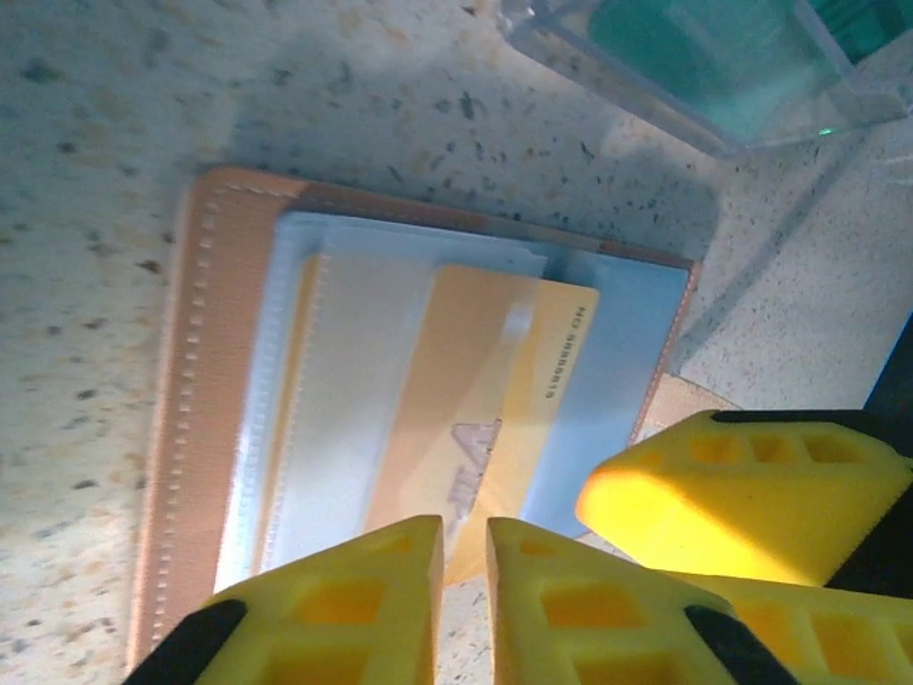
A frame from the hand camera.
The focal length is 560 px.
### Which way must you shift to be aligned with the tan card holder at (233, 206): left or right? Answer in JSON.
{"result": "left"}

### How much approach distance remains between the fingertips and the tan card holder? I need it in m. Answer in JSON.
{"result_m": 0.015}

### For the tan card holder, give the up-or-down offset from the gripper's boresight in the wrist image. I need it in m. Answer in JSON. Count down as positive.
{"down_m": -0.053}

